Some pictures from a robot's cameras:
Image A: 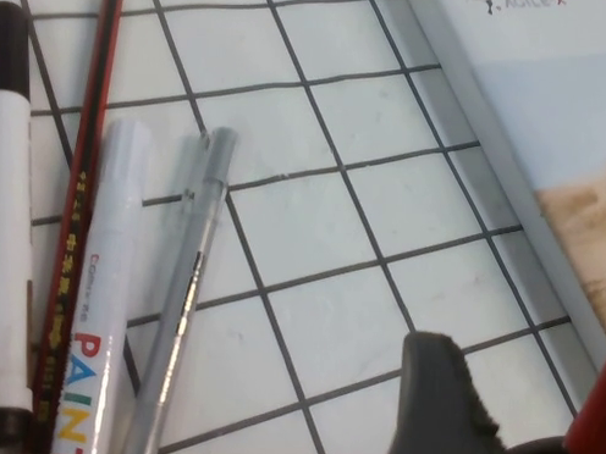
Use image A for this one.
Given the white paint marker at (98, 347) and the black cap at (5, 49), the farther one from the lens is the black cap.
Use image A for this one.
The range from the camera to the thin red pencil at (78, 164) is 23.8 cm.
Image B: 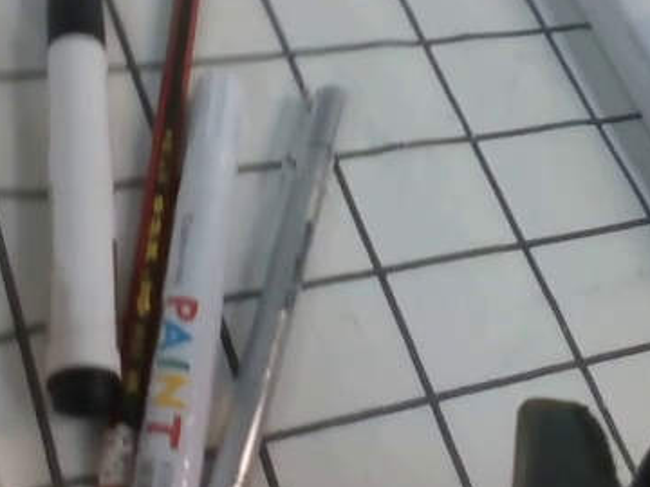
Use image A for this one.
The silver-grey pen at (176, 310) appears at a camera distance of 22.5 cm.
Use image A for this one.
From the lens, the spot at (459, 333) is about 26.0 cm away.
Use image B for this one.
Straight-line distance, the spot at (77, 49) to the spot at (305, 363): 10.3 cm.
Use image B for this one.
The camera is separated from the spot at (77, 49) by 29.4 cm.
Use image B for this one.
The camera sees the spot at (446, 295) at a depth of 29.8 cm.
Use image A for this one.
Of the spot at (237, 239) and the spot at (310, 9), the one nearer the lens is the spot at (237, 239).
